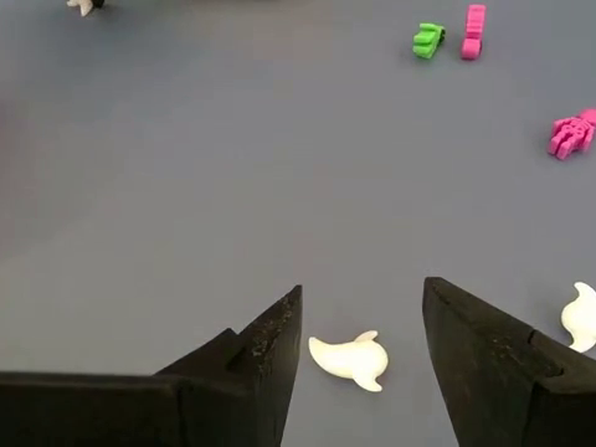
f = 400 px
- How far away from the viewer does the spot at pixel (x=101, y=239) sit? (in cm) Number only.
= 20.5
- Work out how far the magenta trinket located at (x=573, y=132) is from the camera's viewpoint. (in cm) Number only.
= 19.8
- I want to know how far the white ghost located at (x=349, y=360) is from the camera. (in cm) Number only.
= 14.7
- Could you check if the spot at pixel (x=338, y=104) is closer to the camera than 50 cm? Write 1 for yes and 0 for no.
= 1
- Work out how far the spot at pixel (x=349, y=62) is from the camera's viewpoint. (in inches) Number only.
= 10.6
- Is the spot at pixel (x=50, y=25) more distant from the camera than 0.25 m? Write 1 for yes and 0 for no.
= 1
